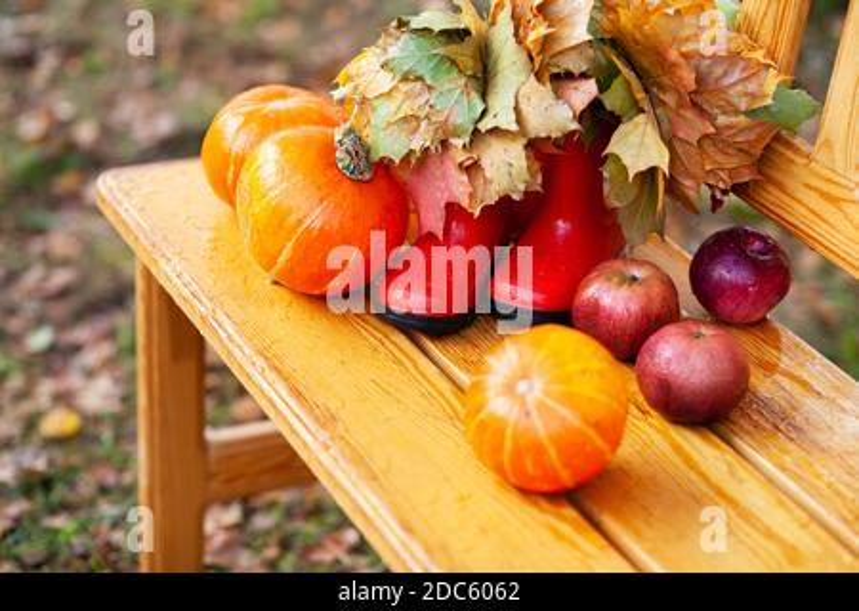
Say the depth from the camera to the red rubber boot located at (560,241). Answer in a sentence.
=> The red rubber boot located at (560,241) lies at roughly 1.5 m from the camera.
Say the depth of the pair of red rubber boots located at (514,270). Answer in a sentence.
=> The pair of red rubber boots located at (514,270) lies at roughly 1.5 m from the camera.
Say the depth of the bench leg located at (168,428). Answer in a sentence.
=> The bench leg located at (168,428) lies at roughly 1.8 m from the camera.
